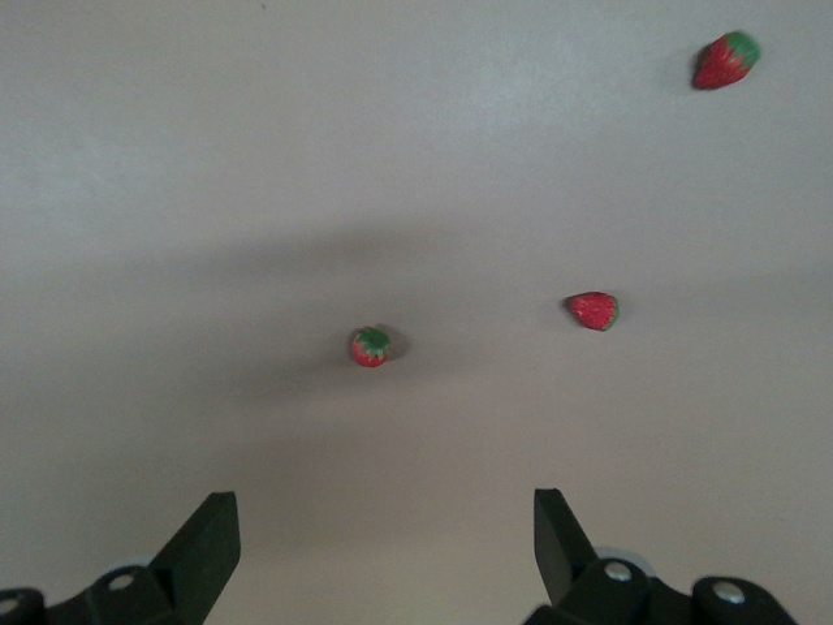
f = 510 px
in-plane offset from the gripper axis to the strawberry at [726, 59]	right: 21.9 centimetres, then up: 21.0 centimetres
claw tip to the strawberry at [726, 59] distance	36.0 centimetres
